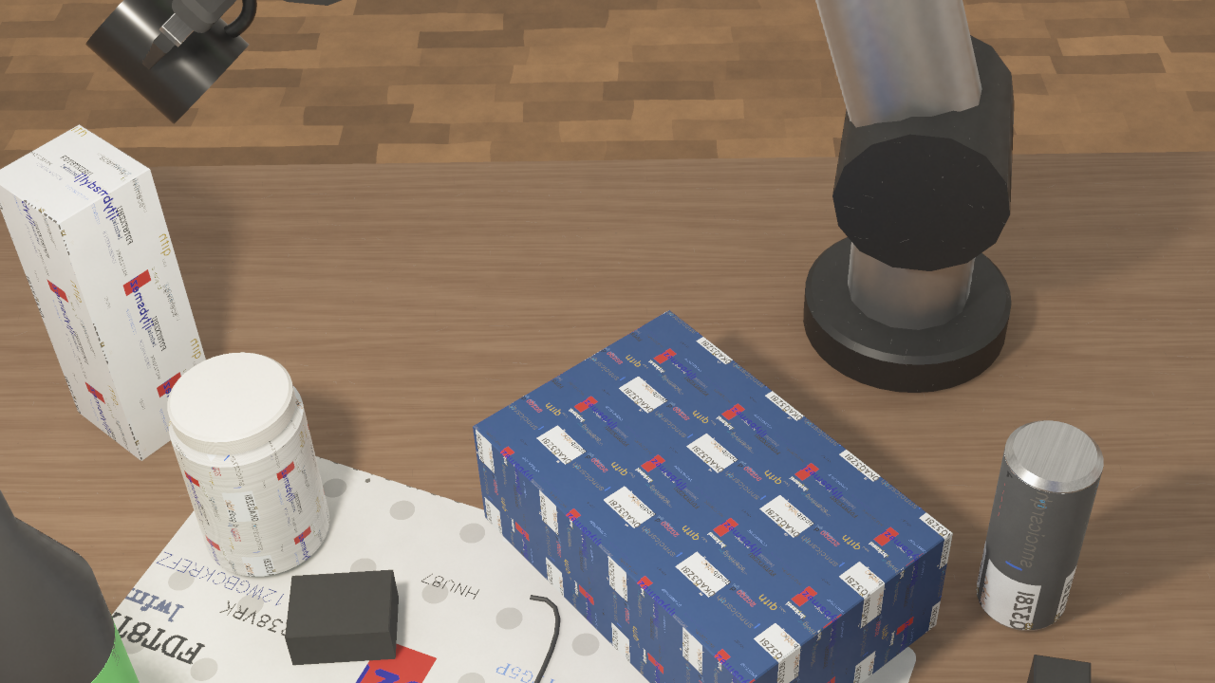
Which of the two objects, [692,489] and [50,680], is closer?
[50,680]

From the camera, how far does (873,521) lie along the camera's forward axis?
2.988 ft

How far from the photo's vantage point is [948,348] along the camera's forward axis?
1083 millimetres

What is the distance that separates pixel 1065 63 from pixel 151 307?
6.984ft

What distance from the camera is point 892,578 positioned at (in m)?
0.883

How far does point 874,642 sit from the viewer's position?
36.08 inches

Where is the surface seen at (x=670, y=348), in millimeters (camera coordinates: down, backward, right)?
(4, -1016, 40)

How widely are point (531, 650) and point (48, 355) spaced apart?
443 mm

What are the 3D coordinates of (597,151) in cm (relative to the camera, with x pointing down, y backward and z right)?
(-31.4, -266.3, -1.6)

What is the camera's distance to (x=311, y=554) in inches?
39.82

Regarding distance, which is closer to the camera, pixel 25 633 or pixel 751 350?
pixel 25 633

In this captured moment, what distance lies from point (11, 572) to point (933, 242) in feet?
1.907

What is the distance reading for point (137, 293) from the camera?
1010 mm

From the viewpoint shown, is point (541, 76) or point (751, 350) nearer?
point (751, 350)

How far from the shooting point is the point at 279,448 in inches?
36.96

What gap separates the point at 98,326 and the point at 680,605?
40.5 centimetres

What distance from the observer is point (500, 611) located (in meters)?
0.983

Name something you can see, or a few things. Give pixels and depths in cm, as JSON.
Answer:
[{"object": "box", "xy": [342, 618], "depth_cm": 94.8}, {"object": "jar", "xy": [248, 463], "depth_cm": 93.1}]
